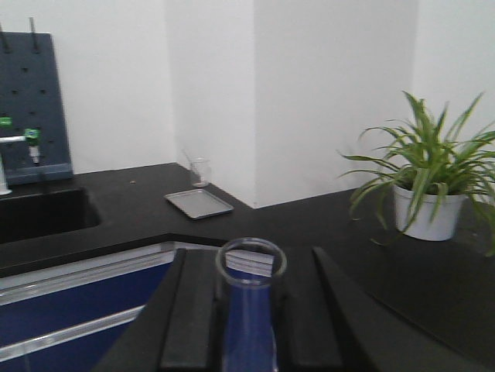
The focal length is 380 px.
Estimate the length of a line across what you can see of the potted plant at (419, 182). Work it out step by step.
True size ≈ 37.5 cm
Endpoints: (419, 99), (419, 238)
Size in the image = 238 − 99 = 139 px
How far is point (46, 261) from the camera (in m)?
0.904
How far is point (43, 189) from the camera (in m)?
1.400
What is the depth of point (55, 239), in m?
1.007
